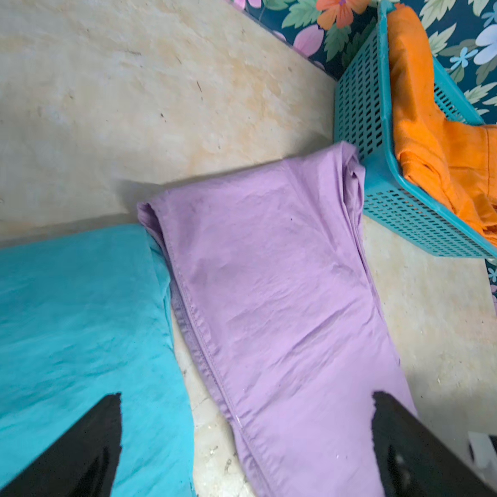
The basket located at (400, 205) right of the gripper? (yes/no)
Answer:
yes
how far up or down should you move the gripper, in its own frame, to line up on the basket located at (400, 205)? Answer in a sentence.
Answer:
The TCP, moving up or down in the gripper's frame to center on the basket located at (400, 205), needs to go 0.030 m down.
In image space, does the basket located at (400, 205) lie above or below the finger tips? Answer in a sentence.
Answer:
In the 2D image, the basket located at (400, 205) is above the finger tips.
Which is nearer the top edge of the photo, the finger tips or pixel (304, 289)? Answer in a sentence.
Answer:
Pixel (304, 289) is nearer the top of the photo than the finger tips.
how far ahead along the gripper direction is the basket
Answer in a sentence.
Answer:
Counting only the direction the gripper points, the basket is ahead of the jaw tips by 0.274 m.
